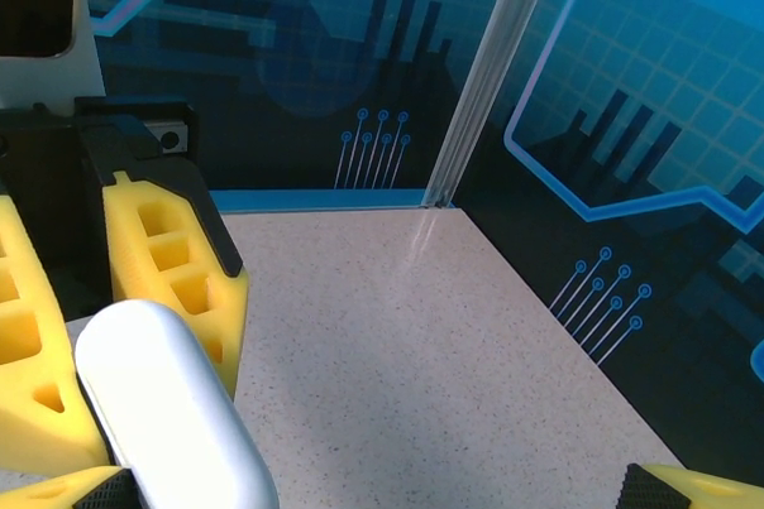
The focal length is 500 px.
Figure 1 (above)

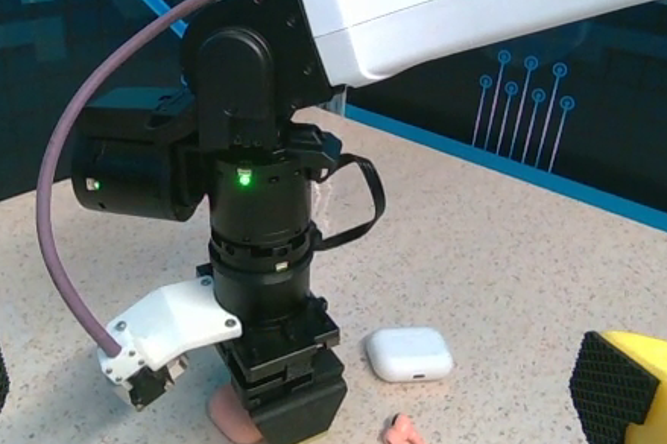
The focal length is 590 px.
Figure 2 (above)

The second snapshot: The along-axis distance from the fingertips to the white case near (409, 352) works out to ten inches.
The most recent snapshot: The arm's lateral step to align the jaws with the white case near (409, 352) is three inches right.
